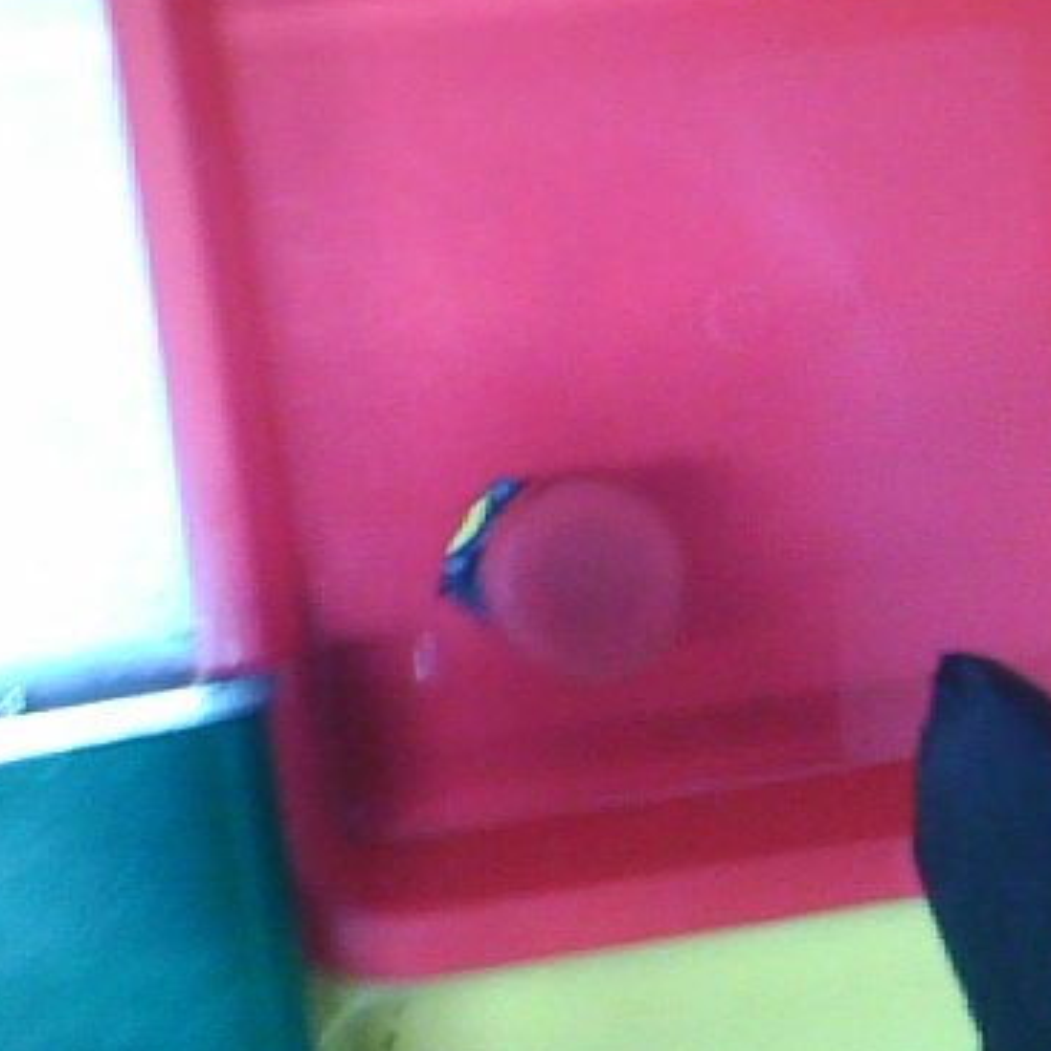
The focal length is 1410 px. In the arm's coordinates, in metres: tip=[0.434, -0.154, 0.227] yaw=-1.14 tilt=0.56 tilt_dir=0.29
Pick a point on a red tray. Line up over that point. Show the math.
Red tray: at (857, 185)
Going straight down, the gripper lands at: (384, 711)
Error right in the image: about 0.117 m
Error up in the image: about 0.122 m
Image right, in the arm's axes = (cos(yaw), sin(yaw)) = (cos(-1.14), sin(-1.14)) = (0.418, -0.909)
Image up, in the arm's axes = (-sin(yaw), cos(yaw)) = (0.909, 0.418)
Move = error right * image right + error up * image up = 0.117 * (0.418, -0.909) + 0.122 * (0.909, 0.418) = (0.160, -0.055) m
Goal = tip + move = (0.434, -0.154) + (0.160, -0.055) = (0.594, -0.209) m
Length of the move = sqrt(0.160^2 + (-0.055)^2) = 0.169 m
Lined up already (within 0.02 m)? 0.169 >= 0.02, so no
